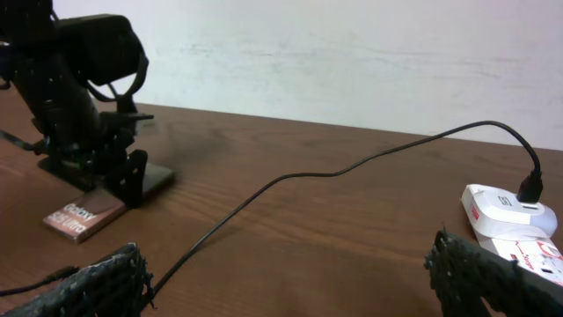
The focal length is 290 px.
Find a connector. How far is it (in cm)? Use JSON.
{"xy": [530, 189], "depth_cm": 28.9}
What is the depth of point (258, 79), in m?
0.618
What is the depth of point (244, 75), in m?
0.621
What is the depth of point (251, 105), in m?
0.654
